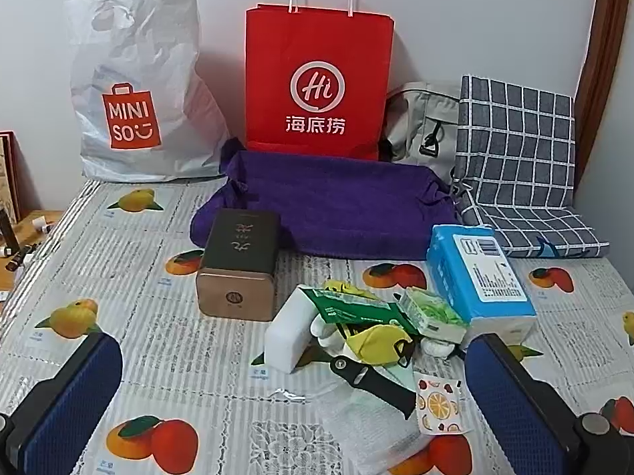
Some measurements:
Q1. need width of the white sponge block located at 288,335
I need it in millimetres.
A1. I'd estimate 39 mm.

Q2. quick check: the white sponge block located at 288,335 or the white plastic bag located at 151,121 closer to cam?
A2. The white sponge block, by the look of it.

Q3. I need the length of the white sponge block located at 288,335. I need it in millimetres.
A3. 77 mm, roughly.

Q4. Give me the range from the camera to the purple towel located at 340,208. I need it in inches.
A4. That's 24.2 in.

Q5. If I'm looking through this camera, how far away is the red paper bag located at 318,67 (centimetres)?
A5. The camera is 60.3 cm from the red paper bag located at 318,67.

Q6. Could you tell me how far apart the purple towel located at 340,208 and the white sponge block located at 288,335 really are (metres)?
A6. That's roughly 0.291 m.

